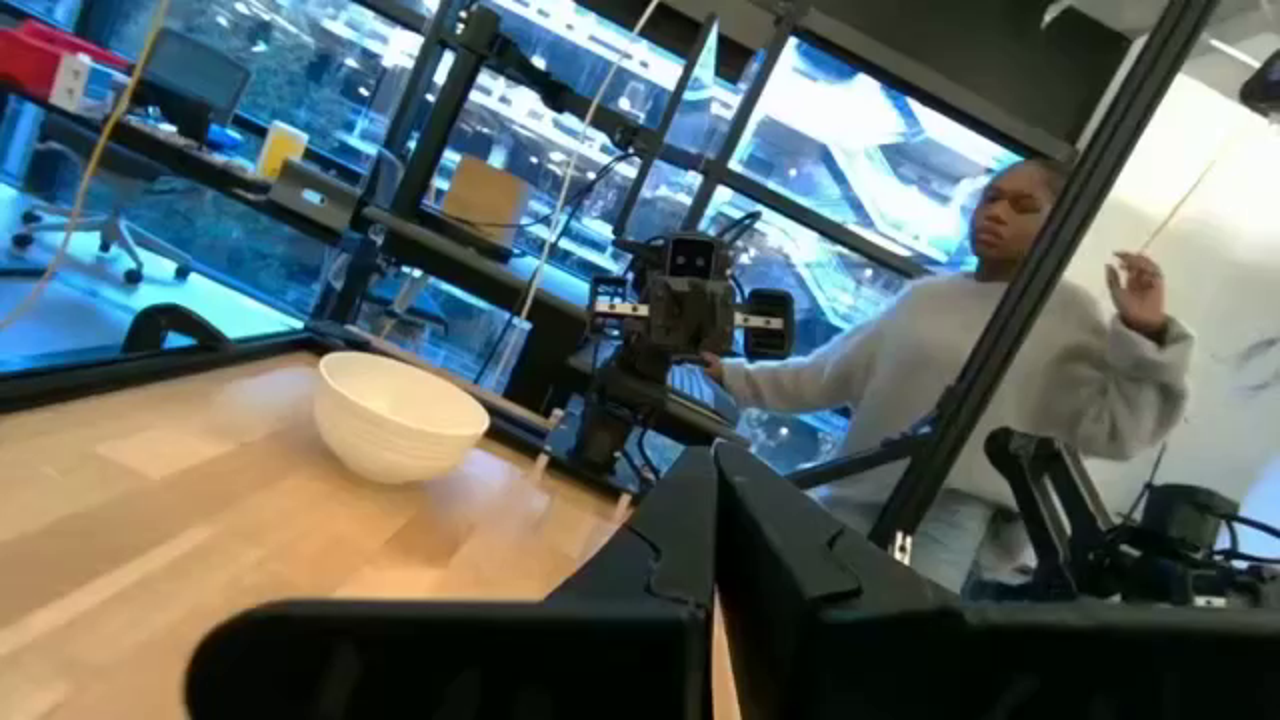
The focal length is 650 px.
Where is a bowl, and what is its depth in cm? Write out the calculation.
Location: (381, 441)
Opposite edges: (315, 397), (470, 449)
Apparent span = √((470 - 315)² + (449 - 397)²) = 163 px
Physical span ≈ 13.1 cm
Depth = focal length · physical span / apparent span = 650 · 13.1 / 163 = 52.2 cm
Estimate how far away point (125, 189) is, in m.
2.837
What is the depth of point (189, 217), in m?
3.013
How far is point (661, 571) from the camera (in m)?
0.063
